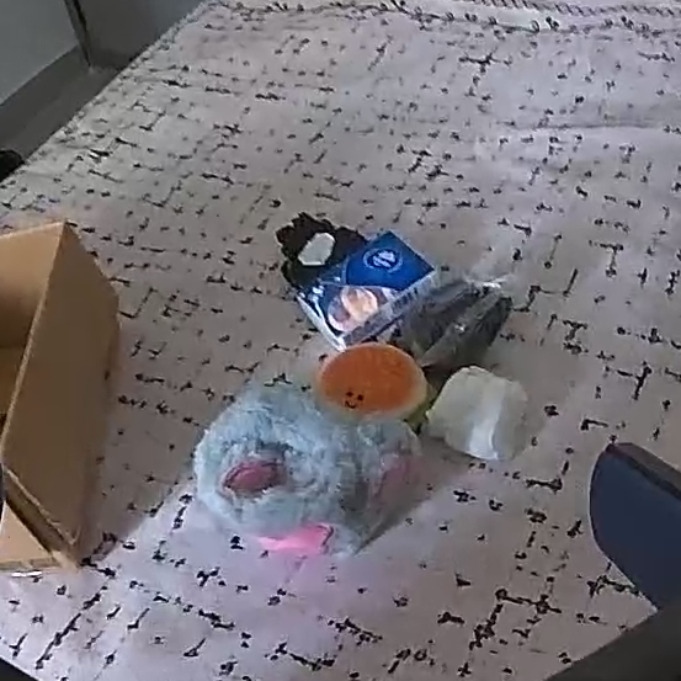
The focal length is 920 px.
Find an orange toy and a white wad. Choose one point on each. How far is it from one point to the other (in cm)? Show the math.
Orange toy: pixel (368, 382), depth: about 47.2 cm
White wad: pixel (479, 409), depth: about 44.2 cm
Gap in the image plane: about 5.4 cm
Depth gap = 47.2 - 44.2 = 3.0 cm
Total distance = sqrt(gap in the image plane^2 + depth gap^2) = sqrt(5.4^2 + 3.0^2) = 6.2 cm
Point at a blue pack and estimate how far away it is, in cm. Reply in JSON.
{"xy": [372, 277], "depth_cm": 54.2}
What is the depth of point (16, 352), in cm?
61.4
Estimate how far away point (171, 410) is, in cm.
54.5
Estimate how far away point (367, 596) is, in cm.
40.1
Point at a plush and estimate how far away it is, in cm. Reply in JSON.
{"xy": [304, 474], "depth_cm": 40.0}
